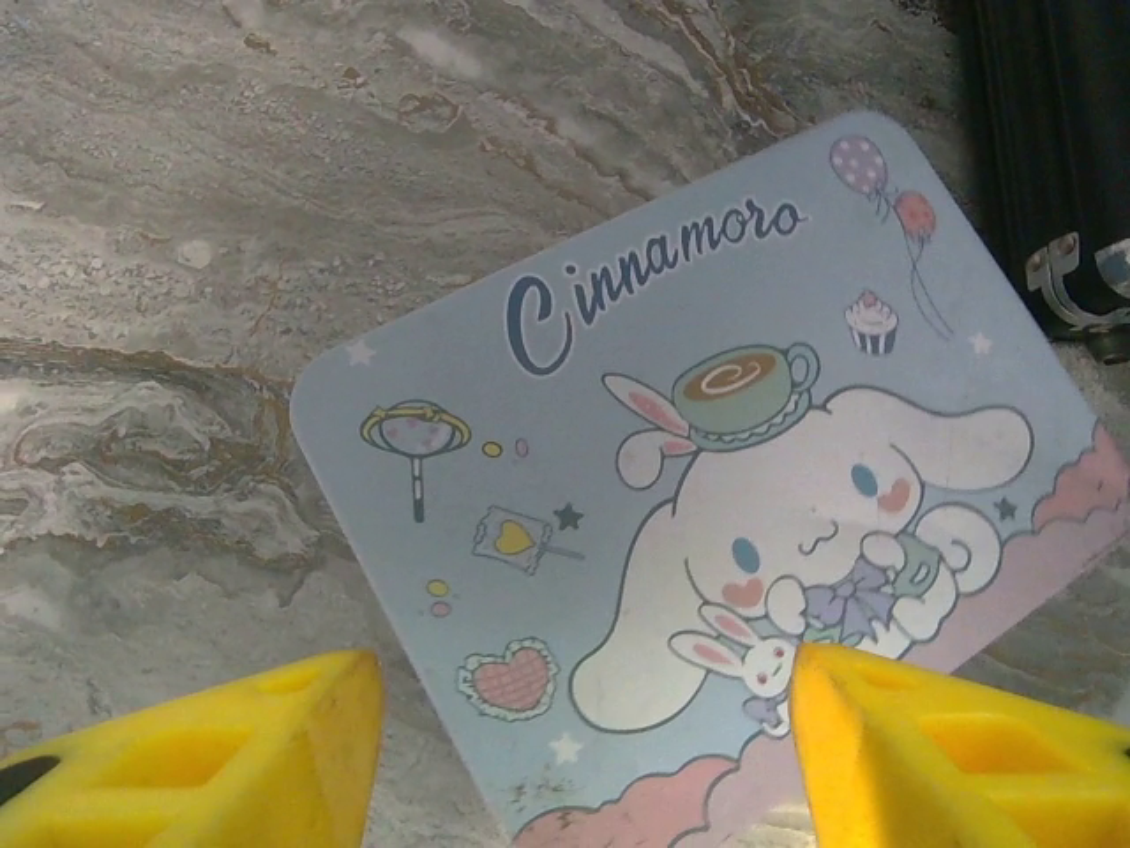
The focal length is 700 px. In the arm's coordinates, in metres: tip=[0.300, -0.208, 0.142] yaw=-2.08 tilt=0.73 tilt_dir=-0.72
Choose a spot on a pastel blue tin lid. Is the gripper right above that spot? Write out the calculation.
Pastel blue tin lid: pixel (532, 460)
Spot straight below the gripper: (537, 660)
Offset right in the picture ~ -0.001 m
Offset up in the picture ~ 0.042 m
Picture right, in the arm's axes = (cos(yaw), sin(yaw)) = (cos(-2.08), sin(-2.08)) = (-0.487, -0.873)
Picture up, in the arm's axes = (-sin(yaw), cos(yaw)) = (0.873, -0.487)
Move = offset right * picture right + offset up * picture up = -0.001 * (-0.487, -0.873) + 0.042 * (0.873, -0.487) = (0.037, -0.020) m
New position = tip + move = (0.300, -0.208) + (0.037, -0.020) = (0.337, -0.228) m
Distance to move = sqrt(0.037**2 + (-0.020)**2) = 0.042 m
Lined up (within 0.02 m)? 0.042 >= 0.02, so no
